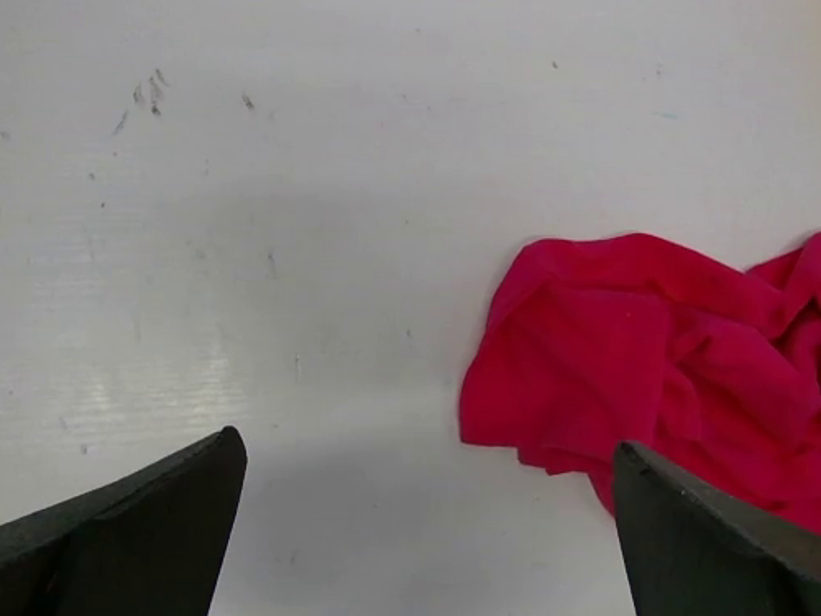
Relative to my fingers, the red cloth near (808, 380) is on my right.
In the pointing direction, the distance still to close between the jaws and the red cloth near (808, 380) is 0.17 metres.
